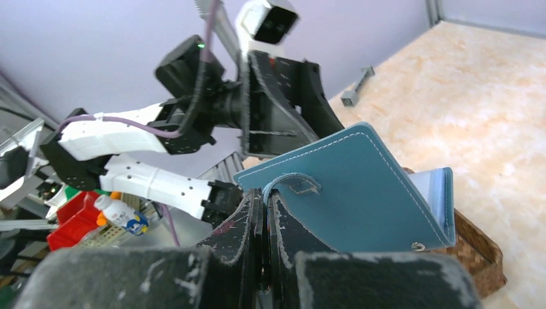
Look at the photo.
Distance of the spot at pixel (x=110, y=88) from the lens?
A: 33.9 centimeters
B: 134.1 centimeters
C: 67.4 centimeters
C
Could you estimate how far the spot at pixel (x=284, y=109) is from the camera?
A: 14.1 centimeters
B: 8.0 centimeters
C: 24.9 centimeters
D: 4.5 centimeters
C
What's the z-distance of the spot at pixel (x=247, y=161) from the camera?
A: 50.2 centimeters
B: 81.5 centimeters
B
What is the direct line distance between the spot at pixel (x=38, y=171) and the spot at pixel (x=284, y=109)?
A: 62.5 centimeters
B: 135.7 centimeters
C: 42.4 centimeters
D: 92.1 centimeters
A
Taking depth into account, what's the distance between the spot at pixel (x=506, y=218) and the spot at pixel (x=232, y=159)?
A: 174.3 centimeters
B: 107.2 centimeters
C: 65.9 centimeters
C
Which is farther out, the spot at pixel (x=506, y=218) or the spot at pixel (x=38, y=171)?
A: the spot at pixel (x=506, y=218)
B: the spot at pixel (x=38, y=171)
B
